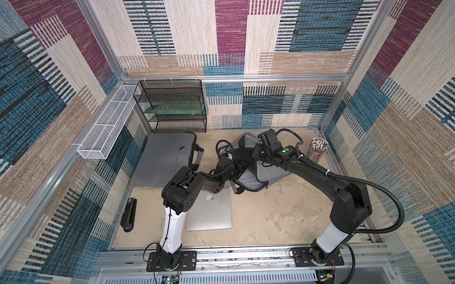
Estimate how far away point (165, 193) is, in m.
0.56
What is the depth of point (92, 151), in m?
0.69
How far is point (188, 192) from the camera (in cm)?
56.0
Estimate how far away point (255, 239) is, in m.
0.80
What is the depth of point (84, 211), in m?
0.71
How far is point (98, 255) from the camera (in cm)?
77.2
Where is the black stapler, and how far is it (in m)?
(127, 221), 0.803 m
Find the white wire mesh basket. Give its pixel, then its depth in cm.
(98, 144), 71.6 cm
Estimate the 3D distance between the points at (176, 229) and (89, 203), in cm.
41.6
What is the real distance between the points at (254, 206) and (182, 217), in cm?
41.7
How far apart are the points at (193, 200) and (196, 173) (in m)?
0.09
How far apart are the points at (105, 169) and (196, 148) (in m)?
0.48
